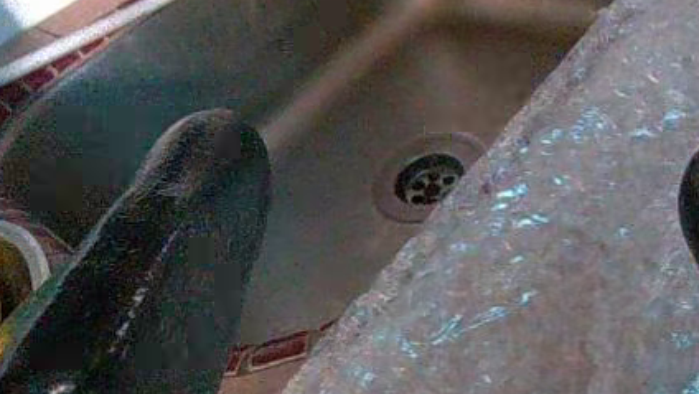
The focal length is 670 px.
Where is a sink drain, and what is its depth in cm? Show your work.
Location: (427, 168)
Edge pixels: (382, 213), (462, 133)
Size in the image = √((462 - 382)² + (213 - 133)²) = 113 px
Actual size ≈ 8.6 cm
Depth = focal length · actual size / size in the image = 670 · 8.6 / 113 = 51.0 cm
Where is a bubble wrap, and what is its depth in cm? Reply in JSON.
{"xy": [536, 370], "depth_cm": 14.6}
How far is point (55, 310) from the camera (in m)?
0.061
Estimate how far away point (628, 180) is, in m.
0.176
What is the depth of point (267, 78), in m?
0.515
